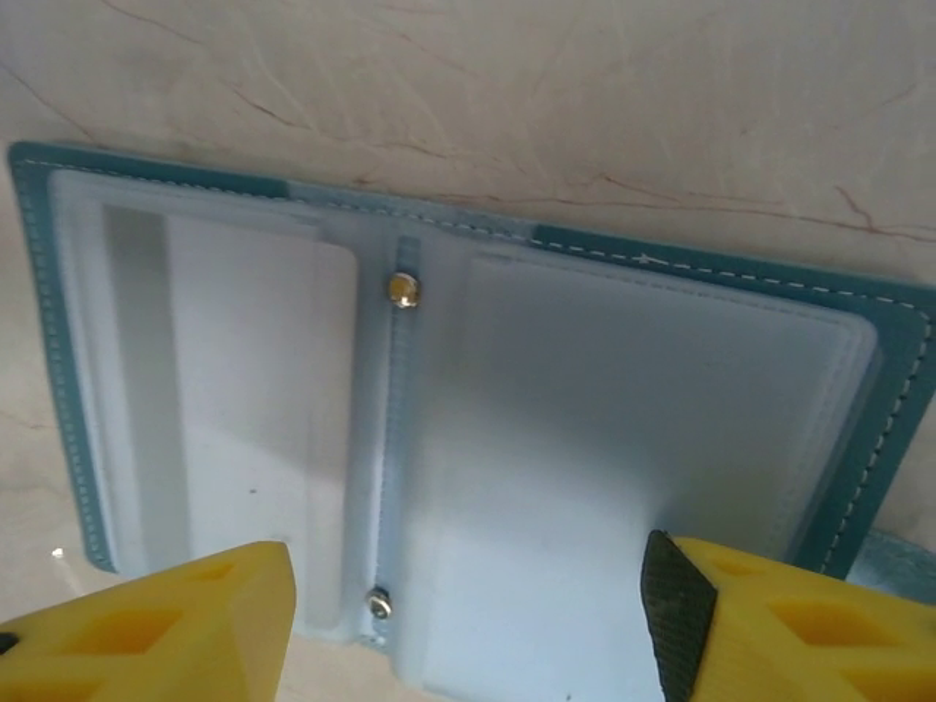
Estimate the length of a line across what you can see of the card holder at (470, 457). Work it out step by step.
Physical size ≈ 15.9 cm
Edge pixels: (52, 385), (869, 522)
Apparent size = sqrt((869 - 52)^2 + (522 - 385)^2) = 828 px
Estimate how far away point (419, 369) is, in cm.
9.6
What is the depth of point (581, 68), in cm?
8.2
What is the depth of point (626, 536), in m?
0.097
